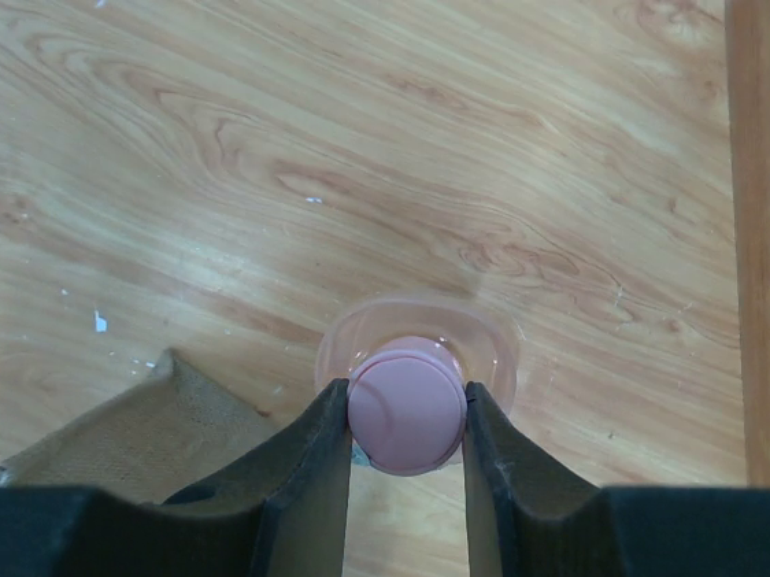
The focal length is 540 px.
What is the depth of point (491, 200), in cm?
34.8
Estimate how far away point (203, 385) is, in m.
0.347
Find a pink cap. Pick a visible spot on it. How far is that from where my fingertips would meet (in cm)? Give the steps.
Where the fingertips would meet: pixel (410, 395), depth ≈ 14.9 cm
Pink cap: pixel (407, 403), depth ≈ 12.6 cm
Ahead = object depth - fingertip depth = 12.6 - 14.9 = -2.3 cm
Right of the fingertips ≈ 0.0 cm
Down from the fingertips ≈ -0.1 cm
Straight-line distance = √(ahead² + right² + down²) = √((-2.3)² + 0.0² + (-0.1)²) = 2.3 cm
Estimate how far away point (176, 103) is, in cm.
32.3
